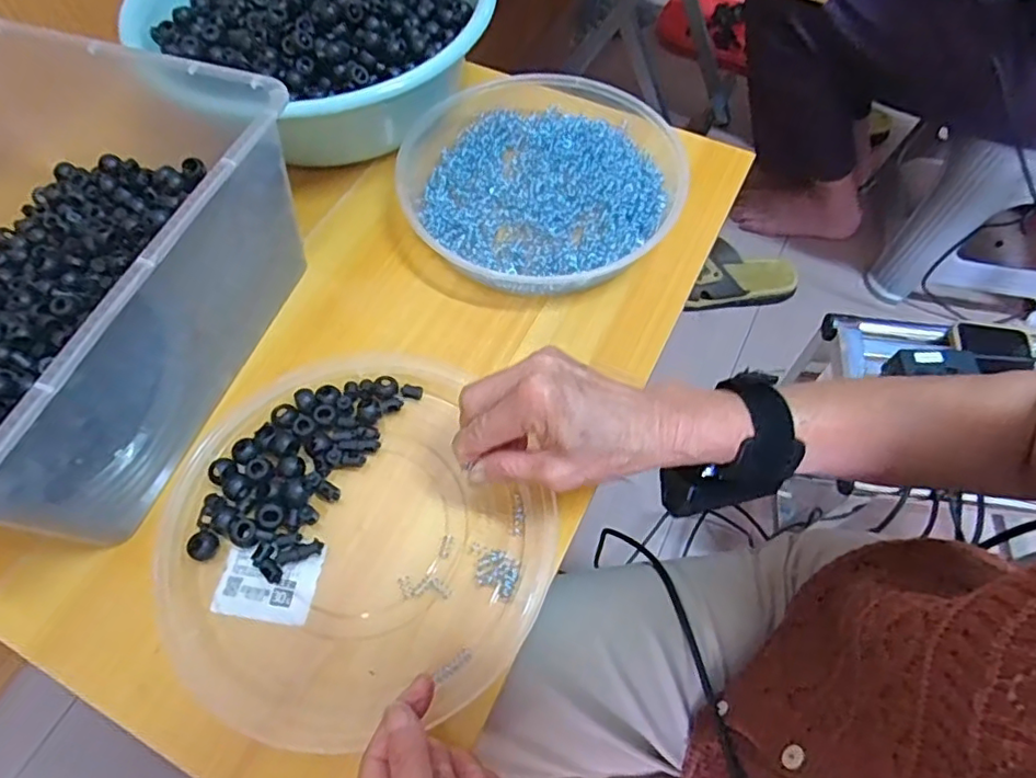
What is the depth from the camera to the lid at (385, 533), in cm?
38.7
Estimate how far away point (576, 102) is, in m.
0.497
